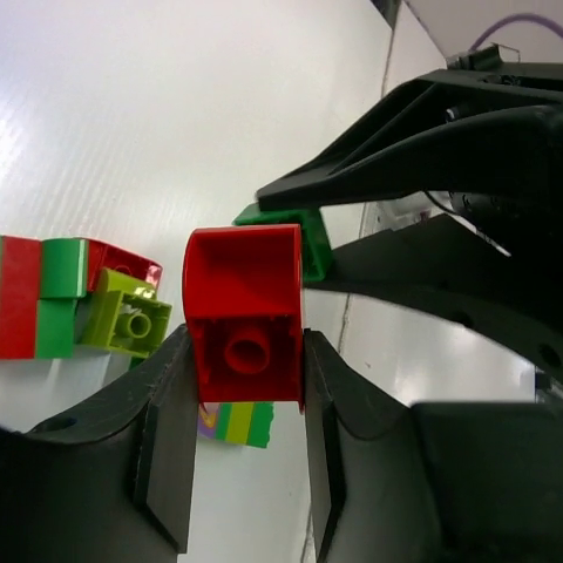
**If the red lego at pixel (242, 270) and the green lego at pixel (127, 323) were packed into a tray keeping their left-to-right order from the photo, which end would the green lego at pixel (127, 323) go in, right or left?**
left

**If this image were shown on a transparent display and viewed from its front, is the red lego at pixel (242, 270) to the left or right of the green lego at pixel (127, 323)?**
right

